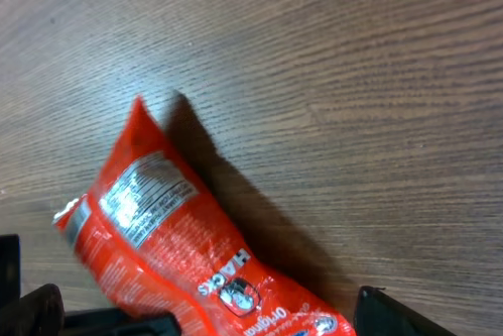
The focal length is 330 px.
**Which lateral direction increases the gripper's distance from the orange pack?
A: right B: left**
A: right

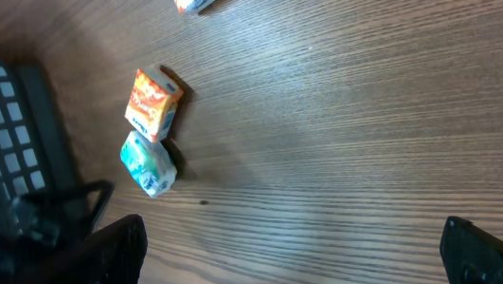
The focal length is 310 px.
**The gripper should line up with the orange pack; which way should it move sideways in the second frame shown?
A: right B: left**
B: left

